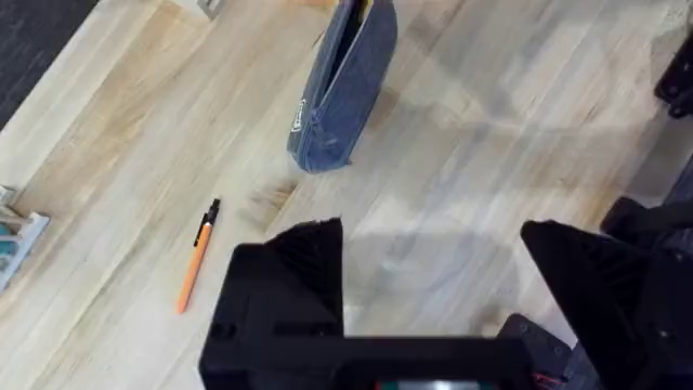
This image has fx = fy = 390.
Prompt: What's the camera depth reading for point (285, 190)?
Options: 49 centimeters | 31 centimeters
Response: 49 centimeters

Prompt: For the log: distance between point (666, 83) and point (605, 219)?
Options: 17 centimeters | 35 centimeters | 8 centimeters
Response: 17 centimeters

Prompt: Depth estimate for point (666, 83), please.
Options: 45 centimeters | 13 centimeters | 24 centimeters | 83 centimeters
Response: 45 centimeters

